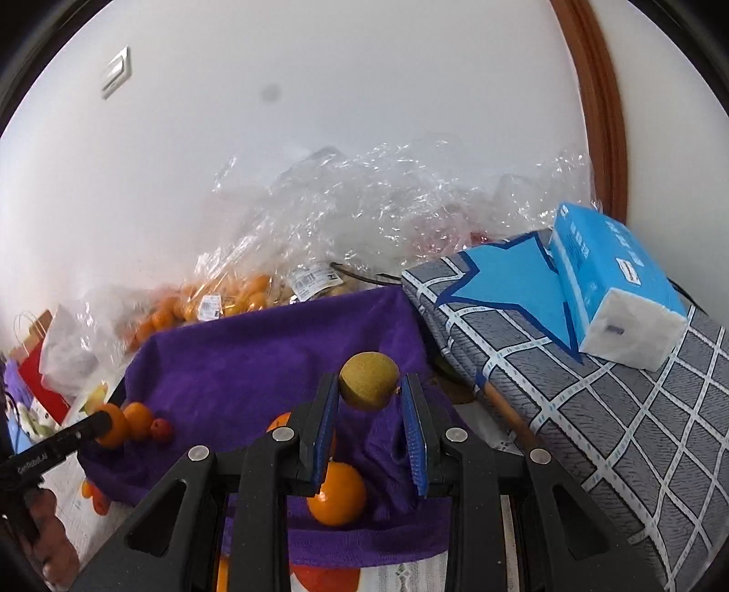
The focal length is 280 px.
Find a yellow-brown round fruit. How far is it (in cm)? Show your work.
Pixel: (369, 381)
Edges: (360, 409), (376, 351)
Size in the image = sqrt((376 - 360)**2 + (409 - 351)**2) = 60 px
Physical size ~ 2.6 cm
Depth = focal length * physical size / size in the image = 280 * 2.6 / 60 = 12.1 cm
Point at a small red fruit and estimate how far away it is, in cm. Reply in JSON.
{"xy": [162, 431], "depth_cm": 17.8}
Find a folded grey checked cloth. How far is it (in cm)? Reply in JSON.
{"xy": [592, 410], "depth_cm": 10.1}
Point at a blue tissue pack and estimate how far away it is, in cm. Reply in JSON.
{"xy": [611, 283], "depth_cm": 11.8}
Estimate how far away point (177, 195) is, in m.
0.355
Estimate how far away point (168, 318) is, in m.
0.369
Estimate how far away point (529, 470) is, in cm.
5.7
